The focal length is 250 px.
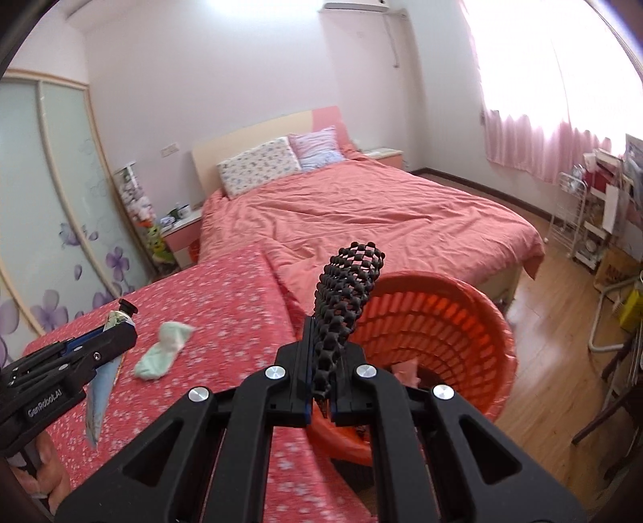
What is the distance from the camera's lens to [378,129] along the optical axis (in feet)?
7.83

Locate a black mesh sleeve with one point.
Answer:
(346, 298)

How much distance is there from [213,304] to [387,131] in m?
2.71

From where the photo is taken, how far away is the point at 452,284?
0.31m

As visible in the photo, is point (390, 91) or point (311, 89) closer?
point (311, 89)

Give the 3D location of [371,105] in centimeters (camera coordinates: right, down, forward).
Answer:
(53.7, -167.9, 222.3)

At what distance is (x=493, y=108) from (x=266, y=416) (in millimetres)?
2549

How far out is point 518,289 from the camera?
105.7 centimetres

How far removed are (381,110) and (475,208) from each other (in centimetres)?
196.5

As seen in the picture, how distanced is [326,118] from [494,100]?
1623 millimetres

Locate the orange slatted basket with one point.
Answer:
(474, 322)

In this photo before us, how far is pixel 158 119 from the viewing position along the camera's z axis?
5.191ft

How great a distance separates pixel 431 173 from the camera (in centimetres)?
270.3

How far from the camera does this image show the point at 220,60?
1.53 metres

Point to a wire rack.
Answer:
(571, 217)

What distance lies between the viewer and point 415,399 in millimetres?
68

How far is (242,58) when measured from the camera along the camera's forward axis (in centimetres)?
159.3

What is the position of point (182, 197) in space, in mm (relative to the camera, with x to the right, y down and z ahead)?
(-1293, -614, 2007)

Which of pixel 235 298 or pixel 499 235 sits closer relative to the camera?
pixel 235 298

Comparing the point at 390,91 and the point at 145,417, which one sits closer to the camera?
the point at 145,417
